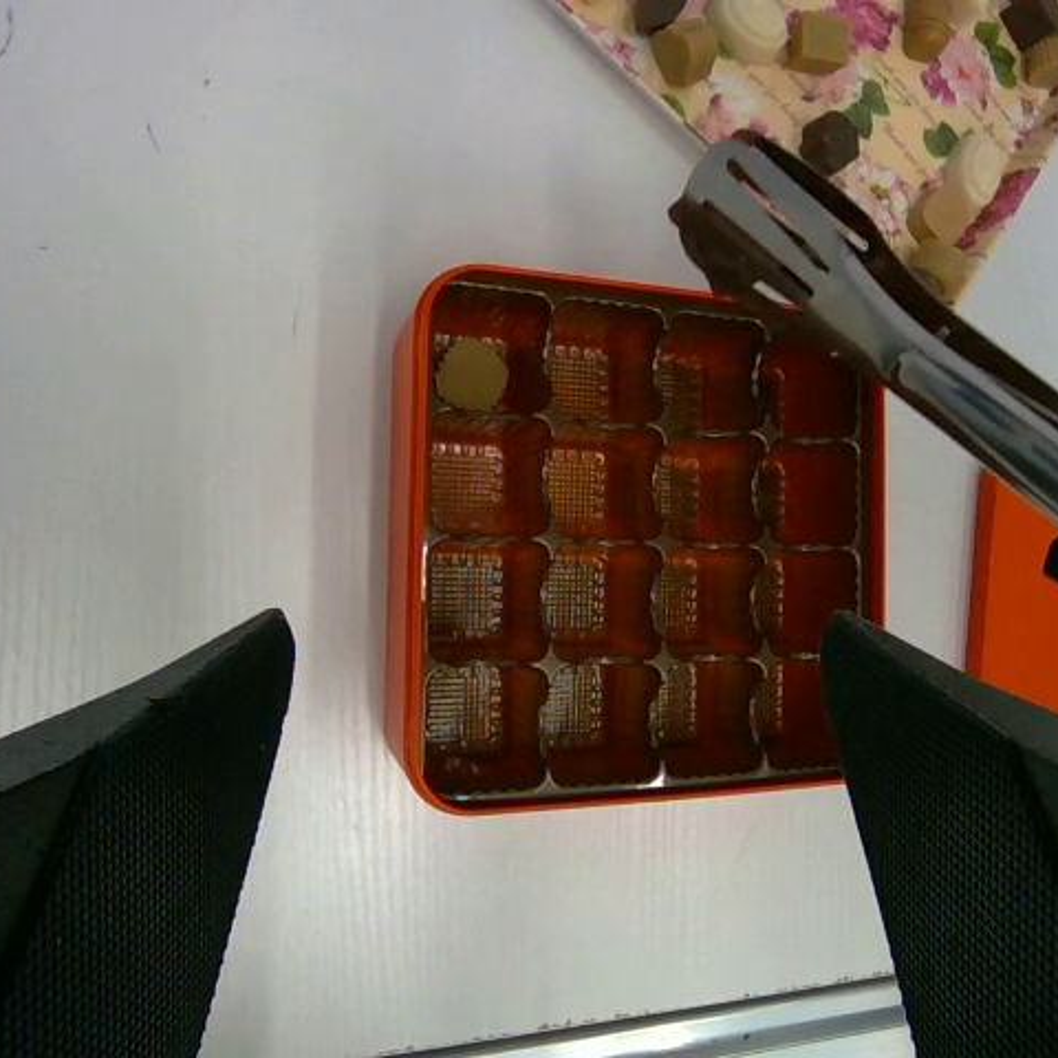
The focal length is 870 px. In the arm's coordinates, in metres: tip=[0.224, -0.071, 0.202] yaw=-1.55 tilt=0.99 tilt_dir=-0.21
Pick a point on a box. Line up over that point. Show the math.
Box: pixel (408, 662)
Spot straight below the gripper: (424, 621)
Error right in the image: about -0.004 m
Error up in the image: about -0.013 m
Image right, in the arm's axes = (cos(yaw), sin(yaw)) = (cos(-1.55), sin(-1.55)) = (0.021, -1.000)
Image up, in the arm's axes = (-sin(yaw), cos(yaw)) = (1.000, 0.021)
Move = error right * image right + error up * image up = -0.004 * (0.021, -1.000) + (-0.013) * (1.000, 0.021) = (-0.013, 0.004) m
Target = tip + move = (0.224, -0.071) + (-0.013, 0.004) = (0.211, -0.067) m
Distance to move = sqrt((-0.013)^2 + 0.004^2) = 0.014 m
Lined up already (within 0.02 m)? 0.014 < 0.02, so yes
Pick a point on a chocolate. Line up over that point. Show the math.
Chocolate: pixel (823, 38)
Spot straight below the gripper: (424, 621)
Error right in the image: about 0.175 m
Error up in the image: about 0.249 m
Image right, in the arm's axes = (cos(yaw), sin(yaw)) = (cos(-1.55), sin(-1.55)) = (0.021, -1.000)
Image up, in the arm's axes = (-sin(yaw), cos(yaw)) = (1.000, 0.021)
Move = error right * image right + error up * image up = 0.175 * (0.021, -1.000) + 0.249 * (1.000, 0.021) = (0.253, -0.170) m
Target = tip + move = (0.224, -0.071) + (0.253, -0.170) = (0.477, -0.241) m
Distance to move = sqrt(0.253^2 + (-0.170)^2) = 0.305 m
Lined up already (within 0.02 m)? 0.305 >= 0.02, so no
